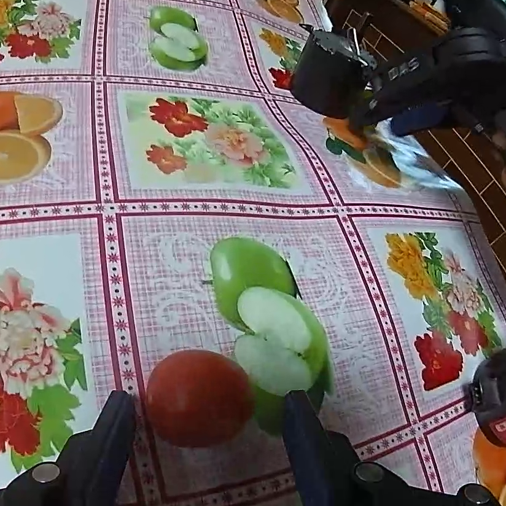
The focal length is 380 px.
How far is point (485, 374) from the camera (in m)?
0.160
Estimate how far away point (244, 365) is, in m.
0.146
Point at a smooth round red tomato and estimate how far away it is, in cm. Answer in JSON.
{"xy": [200, 397], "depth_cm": 10.9}
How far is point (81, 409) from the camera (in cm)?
12.1
